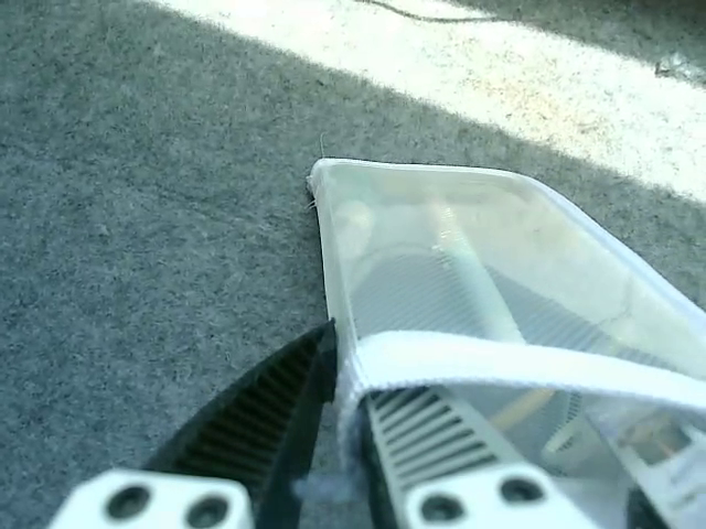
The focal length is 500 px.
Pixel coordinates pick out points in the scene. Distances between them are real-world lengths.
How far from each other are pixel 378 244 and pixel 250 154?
9.8cm

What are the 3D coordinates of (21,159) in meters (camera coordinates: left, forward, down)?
(0.194, 0.292, -0.062)

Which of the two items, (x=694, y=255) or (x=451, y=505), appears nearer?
(x=451, y=505)

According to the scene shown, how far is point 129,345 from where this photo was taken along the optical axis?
280 millimetres

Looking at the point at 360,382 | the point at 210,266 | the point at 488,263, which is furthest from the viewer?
the point at 210,266

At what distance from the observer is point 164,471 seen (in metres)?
0.083

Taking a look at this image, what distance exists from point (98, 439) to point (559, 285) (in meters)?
0.262

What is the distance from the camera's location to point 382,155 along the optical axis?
0.295m

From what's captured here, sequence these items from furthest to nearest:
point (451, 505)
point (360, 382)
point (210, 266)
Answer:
point (210, 266) → point (360, 382) → point (451, 505)

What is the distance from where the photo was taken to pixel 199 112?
297mm

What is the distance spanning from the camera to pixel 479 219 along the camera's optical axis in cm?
27.3

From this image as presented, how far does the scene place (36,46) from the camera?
301 millimetres

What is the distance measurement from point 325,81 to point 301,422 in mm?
244

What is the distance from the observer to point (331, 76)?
30.1 cm

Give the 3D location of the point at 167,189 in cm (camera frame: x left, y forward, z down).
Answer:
(10.8, 29.1, -4.4)

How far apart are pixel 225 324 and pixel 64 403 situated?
3.83 inches

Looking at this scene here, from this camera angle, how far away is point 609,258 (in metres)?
0.268

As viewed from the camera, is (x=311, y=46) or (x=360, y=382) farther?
(x=311, y=46)

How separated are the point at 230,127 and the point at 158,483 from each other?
251 mm

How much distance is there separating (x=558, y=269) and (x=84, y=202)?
269 millimetres

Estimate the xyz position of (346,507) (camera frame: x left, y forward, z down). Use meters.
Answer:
(0.003, 0.270, 0.131)

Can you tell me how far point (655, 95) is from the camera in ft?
0.991

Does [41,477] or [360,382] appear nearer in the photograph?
[360,382]
